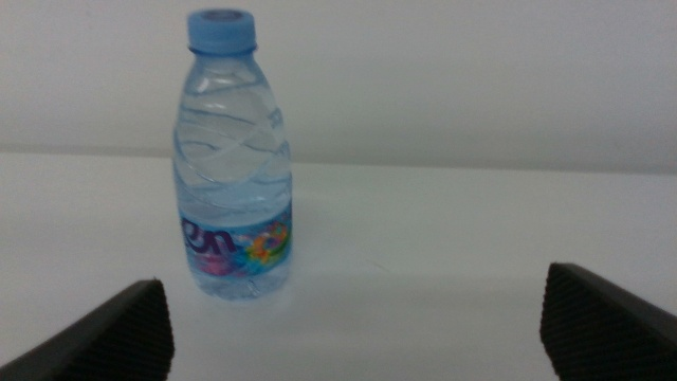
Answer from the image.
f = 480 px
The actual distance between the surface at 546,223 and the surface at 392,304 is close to 6.5 in.
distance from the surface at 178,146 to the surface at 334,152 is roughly 10.9 in
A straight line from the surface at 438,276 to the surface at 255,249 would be 5.2 in long.
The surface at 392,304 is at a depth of 11.8 in.
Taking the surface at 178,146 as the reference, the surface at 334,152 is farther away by 10.3 in.
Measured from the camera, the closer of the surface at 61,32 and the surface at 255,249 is the surface at 255,249.
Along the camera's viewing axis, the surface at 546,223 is 15.2 in out.
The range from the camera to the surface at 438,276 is 12.8 in.
